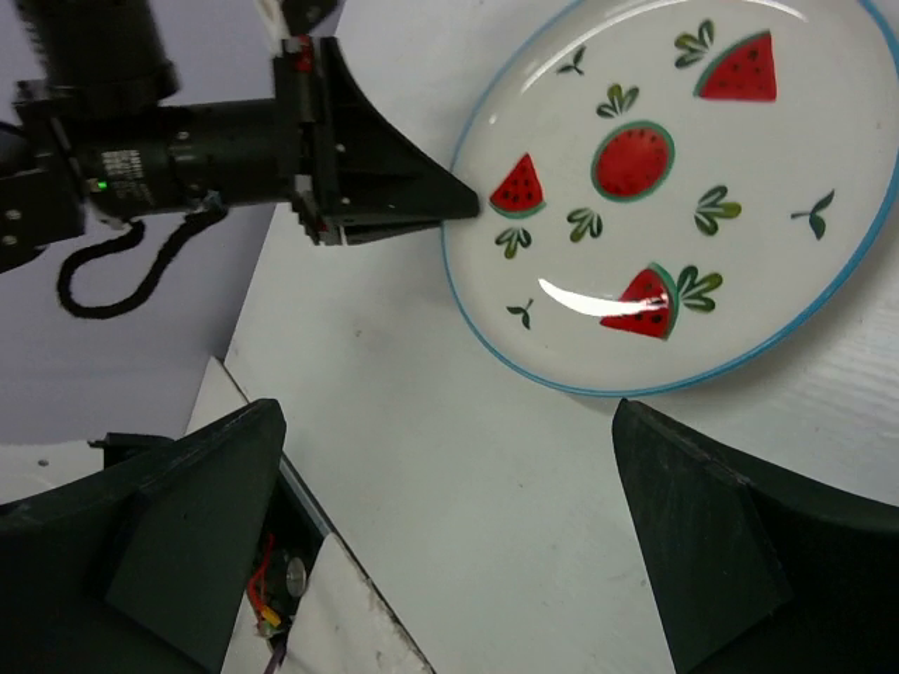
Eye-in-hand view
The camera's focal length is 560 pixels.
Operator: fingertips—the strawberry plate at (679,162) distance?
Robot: 19.2 centimetres.
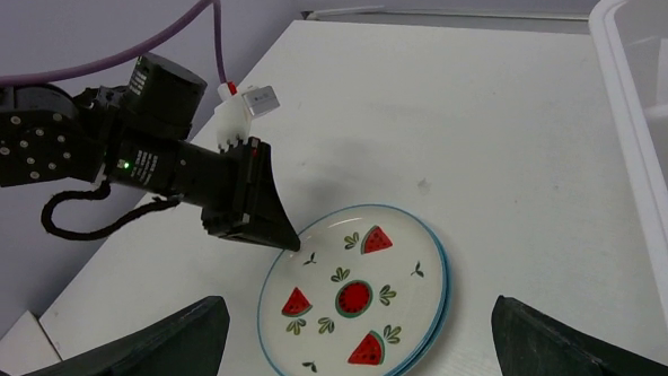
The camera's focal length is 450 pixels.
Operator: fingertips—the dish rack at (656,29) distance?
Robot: 34.6 centimetres.
